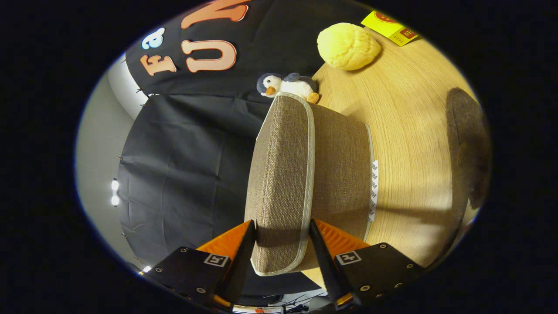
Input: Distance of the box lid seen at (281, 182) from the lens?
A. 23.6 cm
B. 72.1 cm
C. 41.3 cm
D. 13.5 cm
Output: D. 13.5 cm
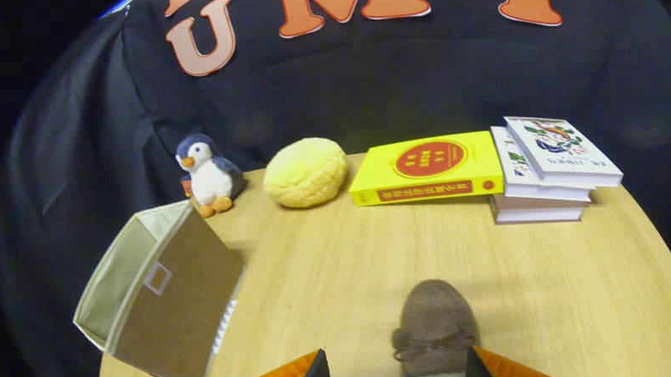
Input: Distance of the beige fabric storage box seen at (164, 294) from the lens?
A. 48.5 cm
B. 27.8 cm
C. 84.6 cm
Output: B. 27.8 cm
